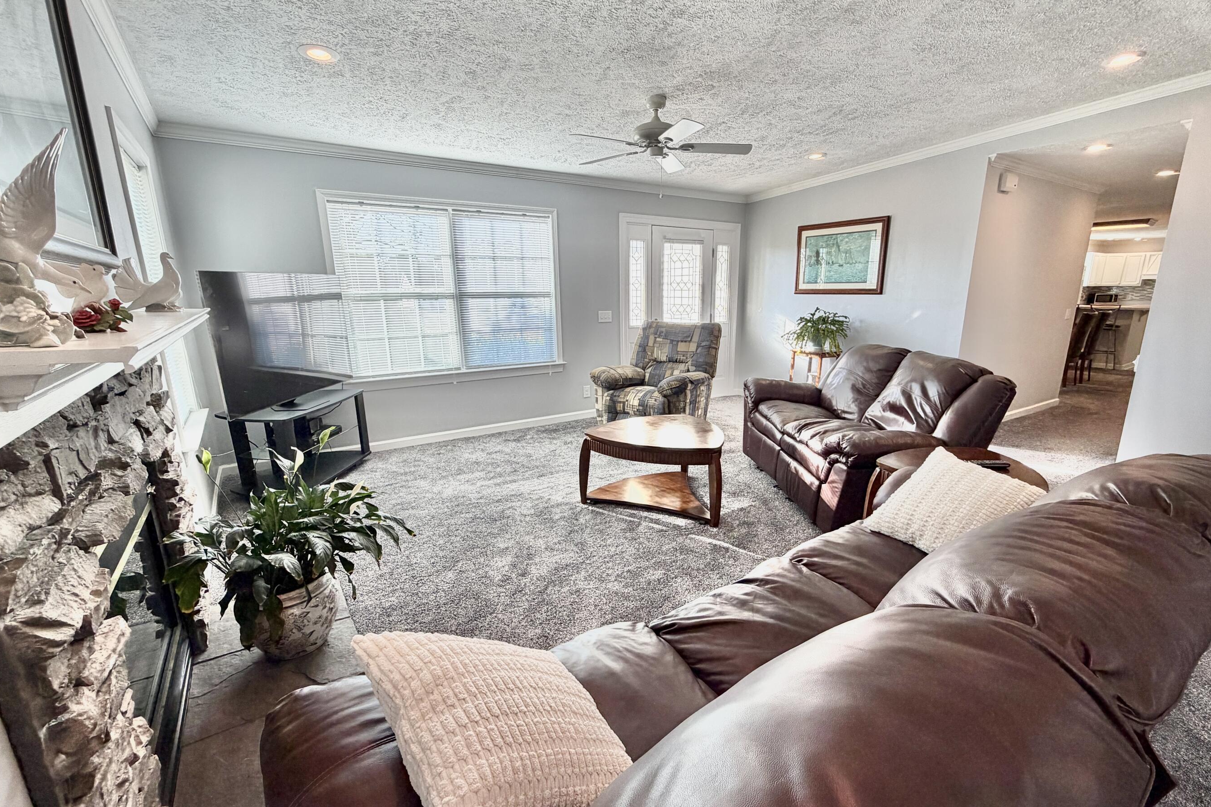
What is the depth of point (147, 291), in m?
1.729
